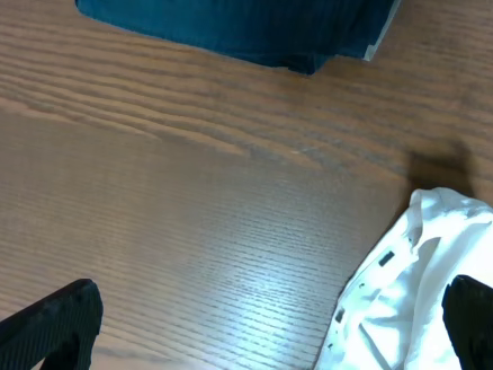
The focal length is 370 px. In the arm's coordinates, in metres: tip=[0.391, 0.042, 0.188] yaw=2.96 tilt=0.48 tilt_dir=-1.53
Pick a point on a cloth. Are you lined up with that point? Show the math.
Cloth: at (278, 15)
Going straight down, the gripper lands at: (298, 212)
Offset right in the picture ≈ -0.011 m
Offset up in the picture ≈ 0.130 m
Picture right, in the arm's axes = (cos(yaw), sin(yaw)) = (cos(2.96), sin(2.96)) = (-0.984, 0.181)
Picture up, in the arm's axes = (-sin(yaw), cos(yaw)) = (-0.181, -0.984)
Move = offset right * picture right + offset up * picture up = -0.011 * (-0.984, 0.181) + 0.130 * (-0.181, -0.984) = (-0.013, -0.130) m
Target = tip + move = (0.391, 0.042) + (-0.013, -0.130) = (0.378, -0.088) m
Distance to move = sqrt((-0.013)^2 + (-0.130)^2) = 0.131 m
Lined up (within 0.02 m)? 0.131 >= 0.02, so no
